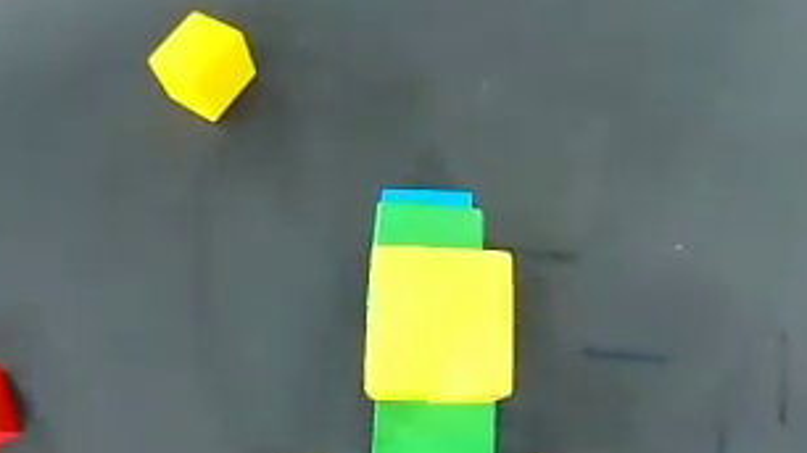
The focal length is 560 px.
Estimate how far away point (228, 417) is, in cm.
18.5
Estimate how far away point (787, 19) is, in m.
0.270
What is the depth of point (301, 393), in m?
0.189
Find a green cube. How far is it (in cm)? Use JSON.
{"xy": [420, 441], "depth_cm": 13.3}
